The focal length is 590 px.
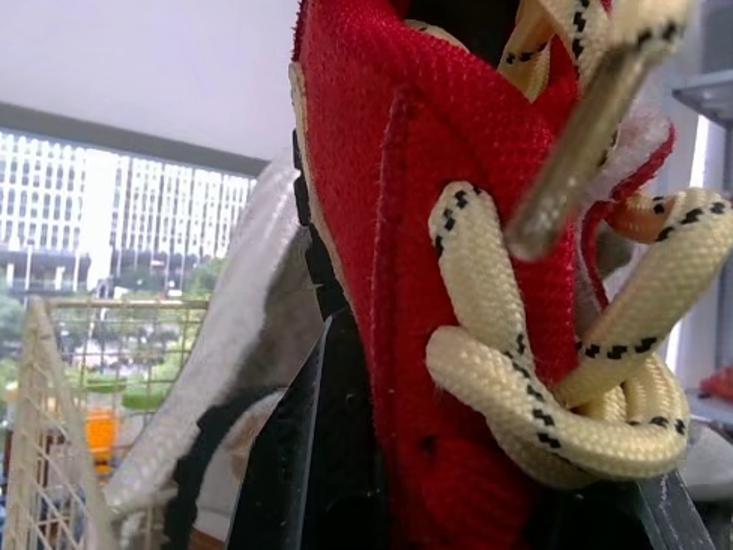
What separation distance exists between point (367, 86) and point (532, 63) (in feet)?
0.10

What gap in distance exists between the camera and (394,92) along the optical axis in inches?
2.41

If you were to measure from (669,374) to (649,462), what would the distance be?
1.2 centimetres

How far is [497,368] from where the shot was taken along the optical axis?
0.180 ft

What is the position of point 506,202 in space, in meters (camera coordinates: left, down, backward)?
(-0.013, -0.007, -0.056)

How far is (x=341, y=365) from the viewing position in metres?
0.07

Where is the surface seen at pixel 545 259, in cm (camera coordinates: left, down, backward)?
(-1.7, -0.2, -5.6)

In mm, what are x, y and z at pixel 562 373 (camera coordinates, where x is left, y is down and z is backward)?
(-20, 10, -59)

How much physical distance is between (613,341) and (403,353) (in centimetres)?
2.1

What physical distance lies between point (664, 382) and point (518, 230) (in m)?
0.03

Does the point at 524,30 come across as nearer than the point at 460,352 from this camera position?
No

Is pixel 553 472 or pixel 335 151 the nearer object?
pixel 553 472

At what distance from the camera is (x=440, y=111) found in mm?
58

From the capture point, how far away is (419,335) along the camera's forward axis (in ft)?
0.20

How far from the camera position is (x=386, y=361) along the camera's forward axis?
63mm

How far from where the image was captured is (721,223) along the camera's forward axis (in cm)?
6.0

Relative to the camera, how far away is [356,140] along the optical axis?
0.07 metres

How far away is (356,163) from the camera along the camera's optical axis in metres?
0.07
